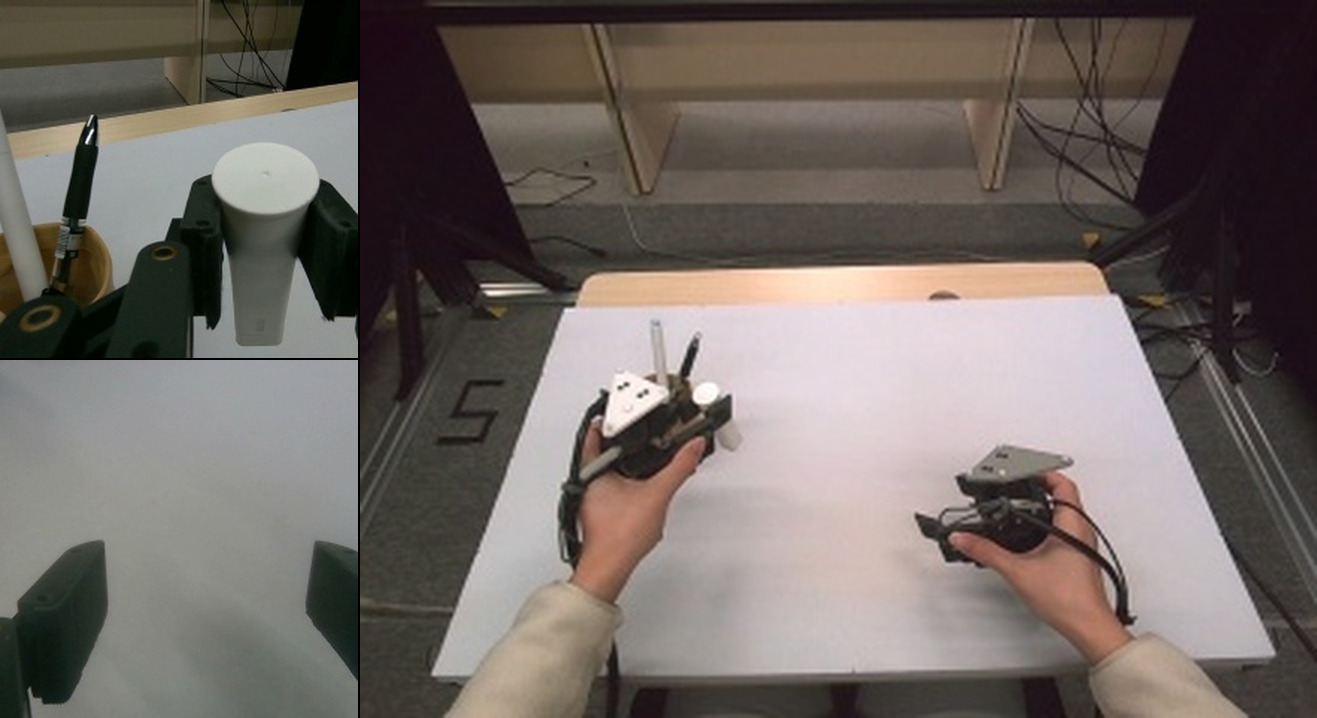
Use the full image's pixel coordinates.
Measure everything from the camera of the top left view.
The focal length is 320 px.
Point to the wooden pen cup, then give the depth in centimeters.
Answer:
(93, 264), 18.2 centimeters

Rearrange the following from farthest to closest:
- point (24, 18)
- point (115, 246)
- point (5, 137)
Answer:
point (24, 18) → point (115, 246) → point (5, 137)

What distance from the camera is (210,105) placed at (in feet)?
1.709

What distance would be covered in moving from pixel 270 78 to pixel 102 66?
1.216m

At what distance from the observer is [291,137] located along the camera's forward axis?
15.97 inches

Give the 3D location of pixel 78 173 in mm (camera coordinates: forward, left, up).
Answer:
(177, 51, 3)

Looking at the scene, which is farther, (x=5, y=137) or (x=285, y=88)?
(x=285, y=88)

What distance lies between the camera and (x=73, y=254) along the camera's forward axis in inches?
6.85

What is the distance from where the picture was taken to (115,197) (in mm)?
321

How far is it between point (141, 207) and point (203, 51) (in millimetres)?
1514

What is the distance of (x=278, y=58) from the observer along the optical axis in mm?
1888

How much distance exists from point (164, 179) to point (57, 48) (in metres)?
1.377

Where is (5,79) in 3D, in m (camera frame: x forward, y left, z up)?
(2.209, 1.070, 0.622)

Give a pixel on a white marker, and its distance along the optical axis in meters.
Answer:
(263, 224), 0.079 meters

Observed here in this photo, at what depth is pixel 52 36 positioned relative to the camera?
57.43 inches

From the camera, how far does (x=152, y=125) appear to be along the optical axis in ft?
1.535

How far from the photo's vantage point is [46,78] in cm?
224.1

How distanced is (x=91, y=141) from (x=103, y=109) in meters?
1.813

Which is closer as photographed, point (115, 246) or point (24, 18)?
point (115, 246)
